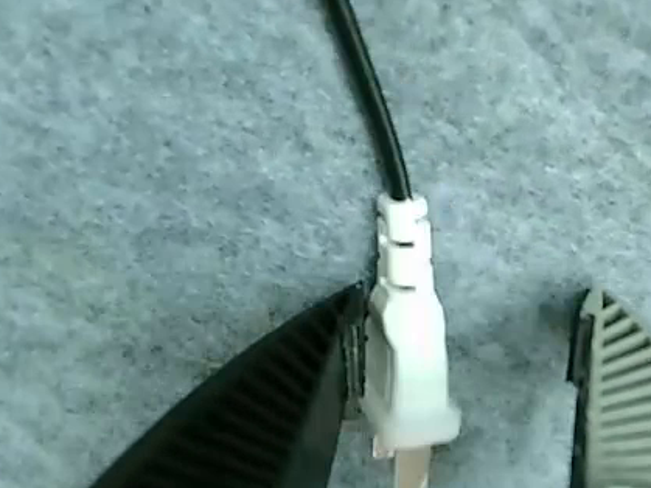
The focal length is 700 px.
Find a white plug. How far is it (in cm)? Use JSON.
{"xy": [407, 406], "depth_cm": 12.0}
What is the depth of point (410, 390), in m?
0.12
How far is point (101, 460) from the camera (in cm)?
14.9
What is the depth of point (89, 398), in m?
0.14
